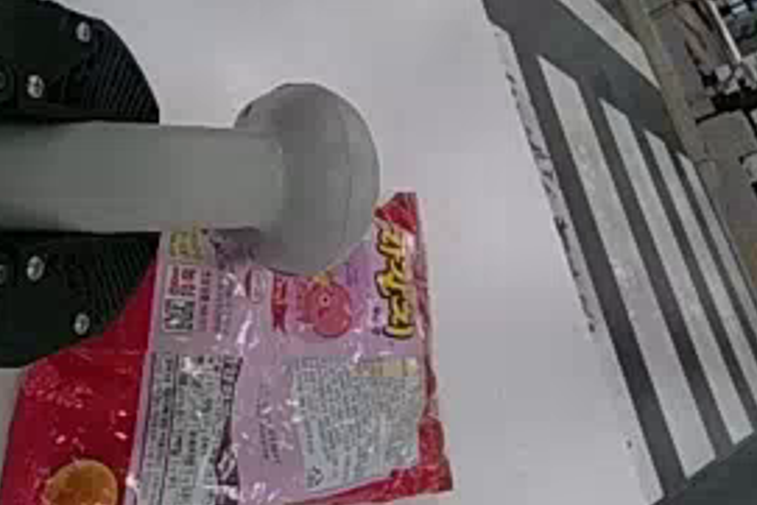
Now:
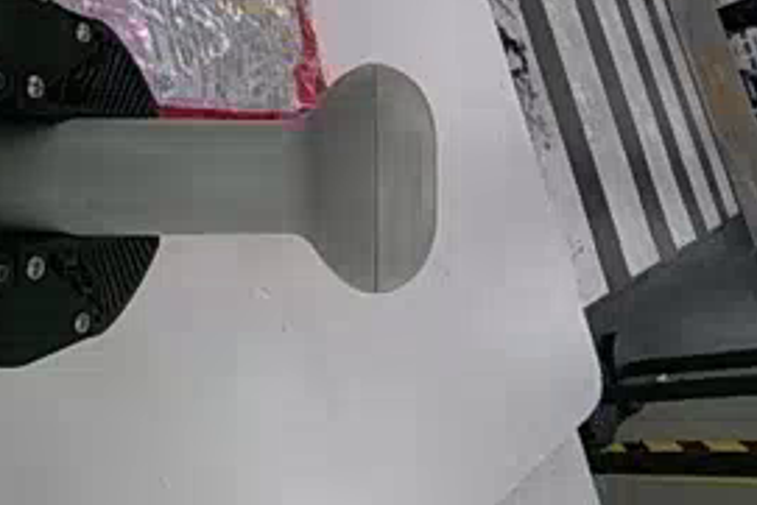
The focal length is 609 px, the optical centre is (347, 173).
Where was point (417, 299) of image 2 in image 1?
out of view
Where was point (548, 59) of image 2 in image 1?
[589, 239]
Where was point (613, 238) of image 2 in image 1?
[664, 434]
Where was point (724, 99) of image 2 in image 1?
out of view
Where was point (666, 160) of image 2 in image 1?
[714, 344]
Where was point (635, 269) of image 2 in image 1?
[690, 468]
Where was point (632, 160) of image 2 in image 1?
[679, 346]
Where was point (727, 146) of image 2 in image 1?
out of view
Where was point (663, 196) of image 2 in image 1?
[714, 385]
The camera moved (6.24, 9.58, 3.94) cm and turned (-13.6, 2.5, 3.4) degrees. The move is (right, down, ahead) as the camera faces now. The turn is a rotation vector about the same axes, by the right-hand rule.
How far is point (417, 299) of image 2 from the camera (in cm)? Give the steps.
In image 1: out of view, so can't triangulate
Depth by eye: about 39.9 cm
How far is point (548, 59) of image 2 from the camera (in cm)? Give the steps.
In image 1: (589, 239)
Lens distortion: small
Corrected for the turn = (589, 239) rotated by (13.6, -2.5, -3.4) degrees = (559, 80)
Parallax in y = 80 - 59 = 21 px
Pixels from centre = 80 - 173 = -93 px
Depth = (focal length * move down - pixels from centre * move ahead) / parallax = (609 * 9.58 - (-93) * 3.94) / 21 = (5834.22 - (-366.42)) / 21 = 6200.64 / 21 = 295.3 cm
